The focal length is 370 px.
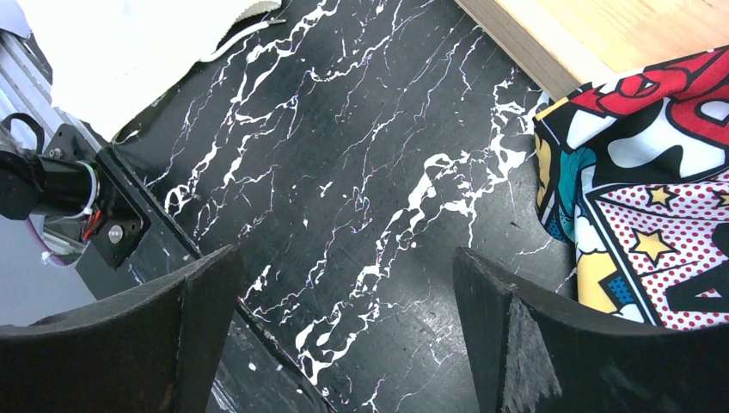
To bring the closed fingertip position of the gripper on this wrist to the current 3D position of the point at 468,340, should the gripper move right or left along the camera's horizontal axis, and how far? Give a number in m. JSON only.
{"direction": "right", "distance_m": 0.043}

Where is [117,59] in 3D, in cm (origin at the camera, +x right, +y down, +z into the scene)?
(-25.3, -15.4, 37.7)

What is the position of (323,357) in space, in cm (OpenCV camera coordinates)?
(-3.5, 12.2, 30.9)

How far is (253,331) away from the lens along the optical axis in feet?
1.110

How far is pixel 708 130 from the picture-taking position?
0.614 ft

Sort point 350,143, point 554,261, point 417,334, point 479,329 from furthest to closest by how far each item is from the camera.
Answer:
point 350,143 → point 417,334 → point 554,261 → point 479,329

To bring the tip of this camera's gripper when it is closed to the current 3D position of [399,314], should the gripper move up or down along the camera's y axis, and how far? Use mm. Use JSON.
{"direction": "down", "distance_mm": 64}

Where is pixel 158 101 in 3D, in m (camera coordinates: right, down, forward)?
(-0.226, -0.120, 0.405)

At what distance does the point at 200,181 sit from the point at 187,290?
0.300 m

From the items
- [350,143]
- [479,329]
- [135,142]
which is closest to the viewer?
[479,329]

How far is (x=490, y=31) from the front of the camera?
0.281m

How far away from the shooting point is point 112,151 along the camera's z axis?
0.426m

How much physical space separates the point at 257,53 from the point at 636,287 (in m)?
0.362

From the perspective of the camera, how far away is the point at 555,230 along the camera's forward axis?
25.3 centimetres

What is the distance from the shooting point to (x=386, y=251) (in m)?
0.300

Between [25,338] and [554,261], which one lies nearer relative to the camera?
[25,338]

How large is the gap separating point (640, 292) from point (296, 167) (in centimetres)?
26.7

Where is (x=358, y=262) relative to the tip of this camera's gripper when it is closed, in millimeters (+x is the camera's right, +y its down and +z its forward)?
(3, 25, 158)

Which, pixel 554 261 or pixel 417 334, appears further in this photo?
pixel 417 334

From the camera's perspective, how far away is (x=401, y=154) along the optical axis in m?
0.303

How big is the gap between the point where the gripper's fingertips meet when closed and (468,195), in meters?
0.161

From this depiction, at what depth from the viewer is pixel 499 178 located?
10.84 inches

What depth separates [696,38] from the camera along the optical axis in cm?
23.7

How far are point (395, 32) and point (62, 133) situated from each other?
0.425m

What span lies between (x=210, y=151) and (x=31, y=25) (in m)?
0.294

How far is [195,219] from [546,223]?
1.039 ft

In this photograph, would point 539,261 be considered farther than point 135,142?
No
